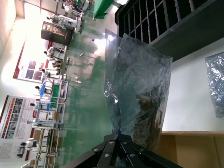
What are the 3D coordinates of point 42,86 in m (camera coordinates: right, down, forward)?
(-2.923, 0.110, 5.859)

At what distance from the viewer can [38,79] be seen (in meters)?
6.985

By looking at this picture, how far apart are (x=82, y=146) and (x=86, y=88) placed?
159.9 cm

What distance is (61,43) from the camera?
24.605 feet

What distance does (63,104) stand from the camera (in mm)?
6367

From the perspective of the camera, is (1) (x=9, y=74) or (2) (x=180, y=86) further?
(1) (x=9, y=74)

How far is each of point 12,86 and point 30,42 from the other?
7.874 ft

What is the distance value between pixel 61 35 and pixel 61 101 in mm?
3351

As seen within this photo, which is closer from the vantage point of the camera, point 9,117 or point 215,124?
point 215,124

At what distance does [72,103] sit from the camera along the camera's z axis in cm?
539.4

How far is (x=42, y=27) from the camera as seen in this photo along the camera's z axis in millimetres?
6802

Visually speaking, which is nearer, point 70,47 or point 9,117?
point 9,117

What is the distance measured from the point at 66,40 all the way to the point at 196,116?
7696 mm

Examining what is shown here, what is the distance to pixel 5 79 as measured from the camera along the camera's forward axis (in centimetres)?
640.1

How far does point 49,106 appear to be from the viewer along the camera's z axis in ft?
19.857

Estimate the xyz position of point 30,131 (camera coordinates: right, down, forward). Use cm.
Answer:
(-374.0, 224.5, 634.9)

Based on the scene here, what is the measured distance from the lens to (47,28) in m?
6.798
